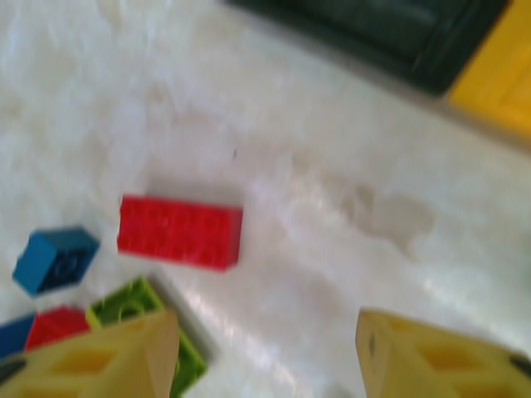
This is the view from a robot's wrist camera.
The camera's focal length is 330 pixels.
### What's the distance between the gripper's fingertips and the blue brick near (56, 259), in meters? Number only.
0.145

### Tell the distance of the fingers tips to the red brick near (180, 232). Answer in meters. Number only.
0.088

